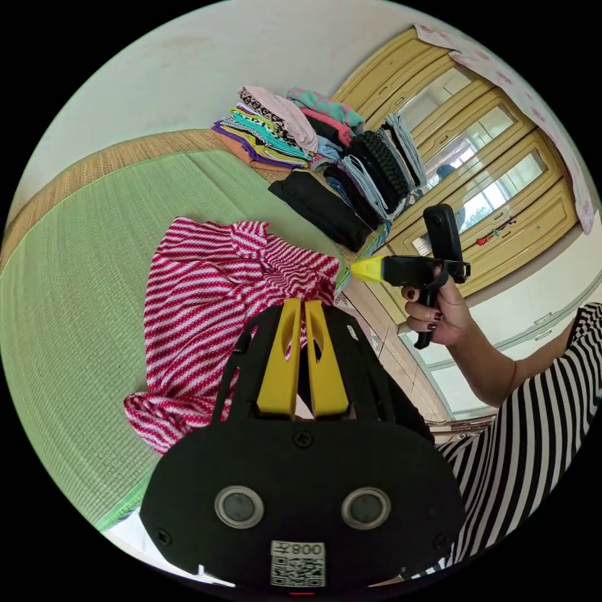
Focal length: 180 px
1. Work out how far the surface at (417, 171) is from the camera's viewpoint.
557 mm
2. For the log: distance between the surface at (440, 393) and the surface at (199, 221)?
2473 mm
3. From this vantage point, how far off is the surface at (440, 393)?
1528 mm
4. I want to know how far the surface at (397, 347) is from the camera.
1480 mm
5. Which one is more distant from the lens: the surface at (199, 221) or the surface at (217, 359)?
The surface at (199, 221)
